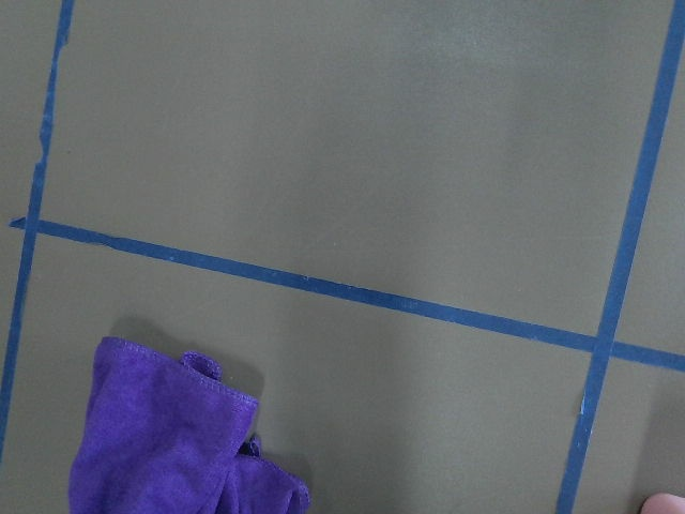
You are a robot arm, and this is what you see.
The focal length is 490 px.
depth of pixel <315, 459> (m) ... 0.337
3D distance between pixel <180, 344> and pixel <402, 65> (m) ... 0.242
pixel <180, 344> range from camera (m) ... 0.350
